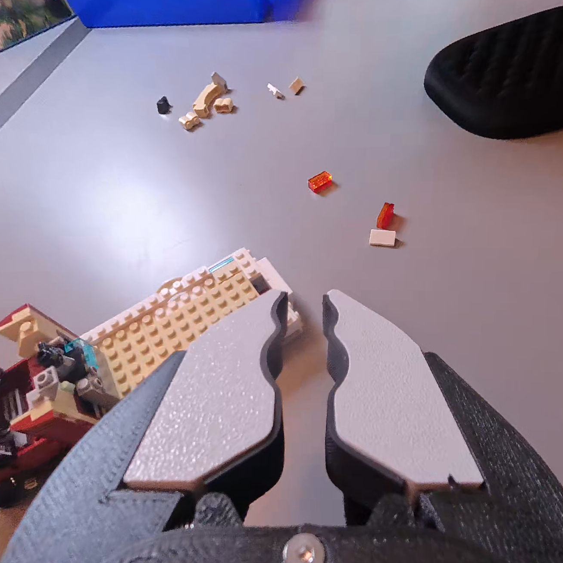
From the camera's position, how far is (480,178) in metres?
0.243

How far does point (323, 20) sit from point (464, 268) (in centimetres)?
36.7

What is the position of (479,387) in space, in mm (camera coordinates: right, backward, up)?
(100, -162, -54)

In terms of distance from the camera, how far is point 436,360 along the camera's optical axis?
0.088 metres

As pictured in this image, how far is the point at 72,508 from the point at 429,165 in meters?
0.278

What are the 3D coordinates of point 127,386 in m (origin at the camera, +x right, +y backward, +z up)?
(-0.078, -0.178, -0.055)

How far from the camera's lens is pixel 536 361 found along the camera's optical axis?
0.164 m

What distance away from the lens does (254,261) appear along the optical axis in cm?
21.3

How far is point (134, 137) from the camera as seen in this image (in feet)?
1.170

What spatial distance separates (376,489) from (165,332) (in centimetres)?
15.5

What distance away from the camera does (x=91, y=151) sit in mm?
355

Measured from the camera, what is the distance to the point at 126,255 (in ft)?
0.871

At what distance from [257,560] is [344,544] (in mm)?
13

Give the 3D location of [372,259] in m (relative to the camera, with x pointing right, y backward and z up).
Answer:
(0.059, -0.222, 0.012)

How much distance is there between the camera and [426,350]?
7.06 inches

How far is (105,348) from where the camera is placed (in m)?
0.196

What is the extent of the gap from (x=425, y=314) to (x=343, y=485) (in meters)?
0.142

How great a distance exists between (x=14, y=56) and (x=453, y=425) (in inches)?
26.84
